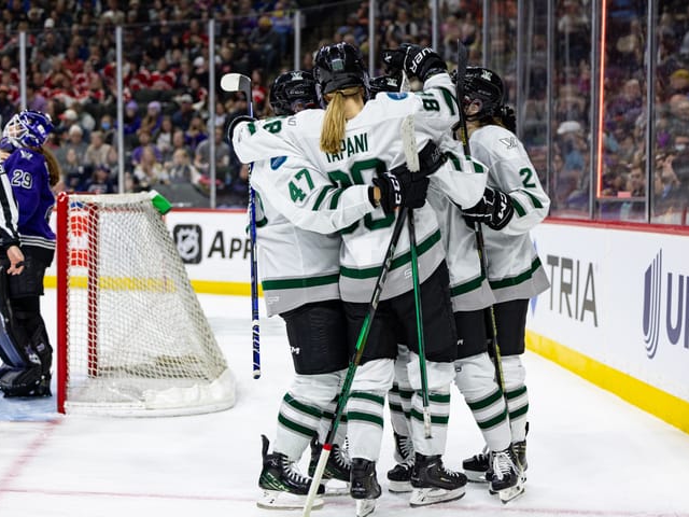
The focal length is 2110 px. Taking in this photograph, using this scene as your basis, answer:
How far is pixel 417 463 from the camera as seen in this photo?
5.81 meters

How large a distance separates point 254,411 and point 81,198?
1.12 m

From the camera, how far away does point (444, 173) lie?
5496mm

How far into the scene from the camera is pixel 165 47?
19063 mm

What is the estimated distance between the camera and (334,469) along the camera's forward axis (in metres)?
6.05

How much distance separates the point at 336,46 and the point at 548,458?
2181 mm

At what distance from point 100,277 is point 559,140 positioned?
15.0 ft

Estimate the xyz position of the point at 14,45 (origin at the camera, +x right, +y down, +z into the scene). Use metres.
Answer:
(-3.07, -1.98, 19.66)

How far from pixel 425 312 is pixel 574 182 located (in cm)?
693

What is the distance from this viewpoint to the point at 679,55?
948 cm

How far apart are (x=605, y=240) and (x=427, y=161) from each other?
463 centimetres

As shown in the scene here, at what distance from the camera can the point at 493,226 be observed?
18.9 ft

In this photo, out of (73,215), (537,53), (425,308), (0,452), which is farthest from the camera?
(537,53)

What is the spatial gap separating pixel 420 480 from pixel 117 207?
11.9 ft

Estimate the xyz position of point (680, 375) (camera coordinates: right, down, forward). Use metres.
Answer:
(1.27, 0.44, 7.98)

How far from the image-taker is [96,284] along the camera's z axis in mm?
9047

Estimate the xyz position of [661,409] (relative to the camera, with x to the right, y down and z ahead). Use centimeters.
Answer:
(126, 60, 838)

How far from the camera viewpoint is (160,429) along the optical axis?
7930 mm

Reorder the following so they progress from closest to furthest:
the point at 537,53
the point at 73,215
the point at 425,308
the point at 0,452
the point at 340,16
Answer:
the point at 425,308, the point at 0,452, the point at 73,215, the point at 537,53, the point at 340,16

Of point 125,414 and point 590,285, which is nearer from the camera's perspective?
point 125,414

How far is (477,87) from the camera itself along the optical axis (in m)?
6.02

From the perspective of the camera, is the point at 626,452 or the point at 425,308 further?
the point at 626,452
